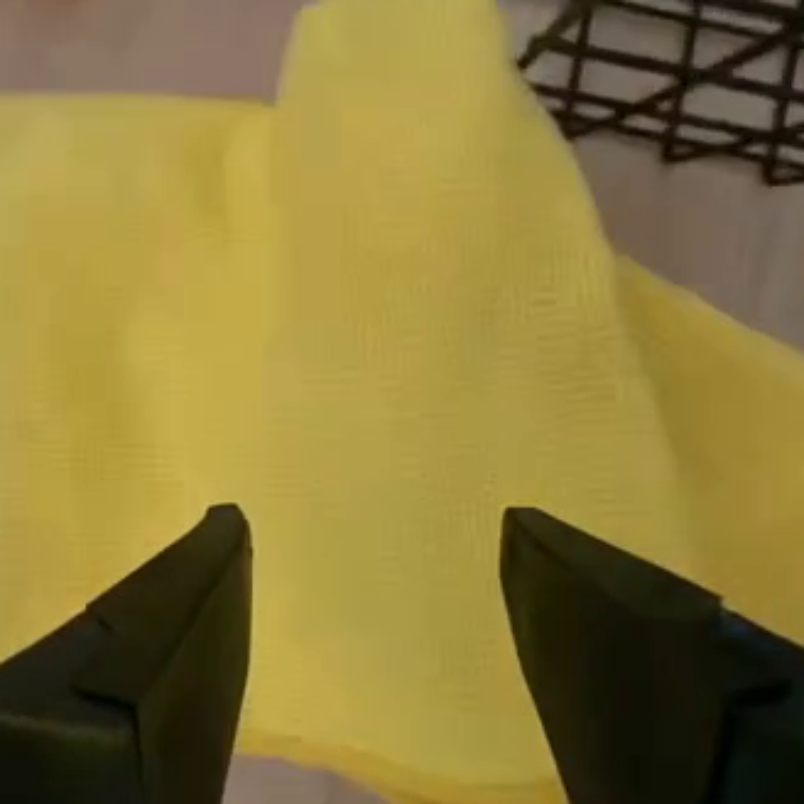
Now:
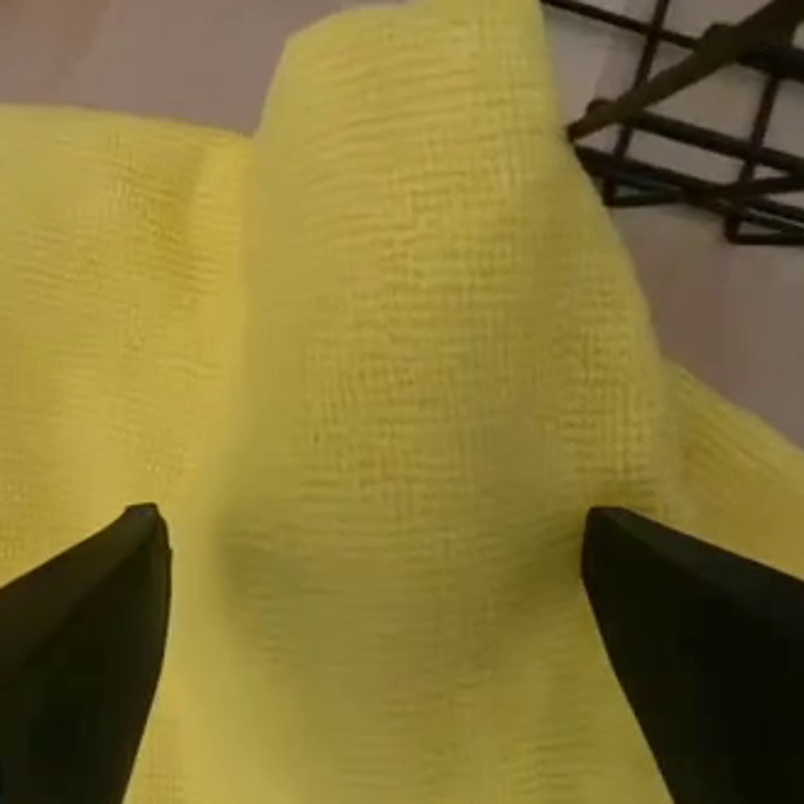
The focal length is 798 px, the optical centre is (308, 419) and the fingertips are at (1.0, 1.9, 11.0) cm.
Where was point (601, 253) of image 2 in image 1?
[561, 181]
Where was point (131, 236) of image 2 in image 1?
[180, 190]
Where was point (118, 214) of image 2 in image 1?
[169, 173]
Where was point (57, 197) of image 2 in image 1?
[121, 164]
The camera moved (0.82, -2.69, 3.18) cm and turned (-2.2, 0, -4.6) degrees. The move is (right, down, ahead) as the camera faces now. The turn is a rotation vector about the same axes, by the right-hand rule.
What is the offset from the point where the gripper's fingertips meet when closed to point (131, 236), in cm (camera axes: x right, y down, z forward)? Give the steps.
In image 1: (180, 190)
Lens distortion: small
With the camera's turn undone = (180, 190) rotated by (2.2, 0, 4.6) degrees = (199, 147)
Parallax in y = 147 - 236 = -89 px
Pixels from centre = 147 - 419 = -272 px
Depth = (focal length * move down - pixels from centre * move ahead) / parallax = (798 * (-2.69) - (-272) * 3.18) / (-89) = (-2146.62 - (-864.96)) / (-89) = -1281.66 / (-89) = 14.4 cm
Right of the camera = (x - centre x) * depth / focal length = (131 - 308) * 14.4 / 798 = -3.2 cm
Down from the camera = (y - centre y) * depth / focal length = (236 - 419) * 14.4 / 798 = -3.3 cm
Offset = (right, down, depth) - fingertips = (-3.2, -3.3, 14.4) - (1.0, 1.9, 11.0) = (-4.2, -5.2, 3.4) cm
Between the fingers? no
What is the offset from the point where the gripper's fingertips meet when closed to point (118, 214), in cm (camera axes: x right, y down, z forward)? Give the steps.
In image 1: (169, 173)
Lens distortion: small
With the camera's turn undone = (169, 173) rotated by (2.2, 0, 4.6) degrees = (189, 129)
Parallax in y = 129 - 214 = -85 px
Pixels from centre = 129 - 419 = -290 px
Depth = (focal length * move down - pixels from centre * move ahead) / parallax = (798 * (-2.69) - (-290) * 3.18) / (-85) = (-2146.62 - (-922.2)) / (-85) = -1224.42 / (-85) = 14.4 cm
Right of the camera = (x - centre x) * depth / focal length = (118 - 308) * 14.4 / 798 = -3.4 cm
Down from the camera = (y - centre y) * depth / focal length = (214 - 419) * 14.4 / 798 = -3.7 cm
Offset = (right, down, depth) - fingertips = (-3.4, -3.7, 14.4) - (1.0, 1.9, 11.0) = (-4.4, -5.6, 3.4) cm
Between the fingers? no
